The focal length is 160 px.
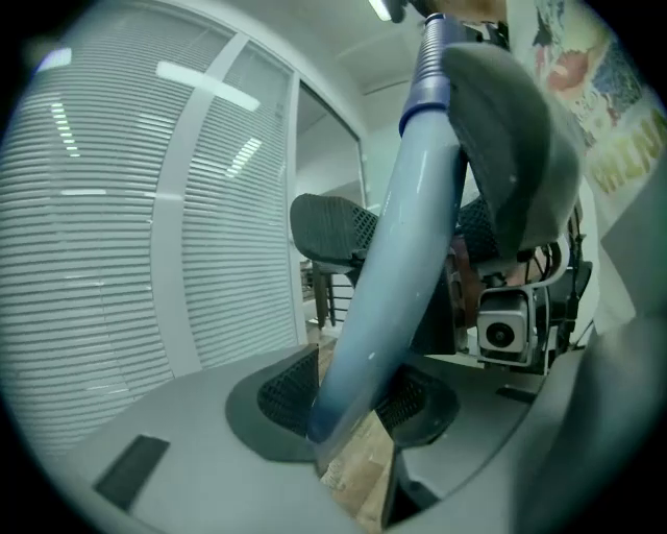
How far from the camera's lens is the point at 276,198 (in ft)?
2.013

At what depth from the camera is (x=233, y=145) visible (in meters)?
0.441

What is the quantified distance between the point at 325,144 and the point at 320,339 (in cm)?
310.4

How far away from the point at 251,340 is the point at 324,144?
2.860 metres

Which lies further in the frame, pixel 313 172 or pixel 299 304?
pixel 313 172

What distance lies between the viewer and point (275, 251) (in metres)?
0.607

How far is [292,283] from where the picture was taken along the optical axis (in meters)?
0.660

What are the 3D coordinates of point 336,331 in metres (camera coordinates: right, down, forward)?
(-0.026, 0.982, 2.312)

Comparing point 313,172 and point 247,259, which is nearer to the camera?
point 247,259

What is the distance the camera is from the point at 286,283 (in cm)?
64.2

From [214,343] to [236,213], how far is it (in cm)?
43.9

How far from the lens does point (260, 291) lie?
1.783 ft

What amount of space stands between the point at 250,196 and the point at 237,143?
0.230 metres

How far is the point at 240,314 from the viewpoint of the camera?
1.558ft

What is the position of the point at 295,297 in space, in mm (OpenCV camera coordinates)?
(-185, 133, 667)

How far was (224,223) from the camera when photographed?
444 millimetres

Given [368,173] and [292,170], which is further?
[368,173]
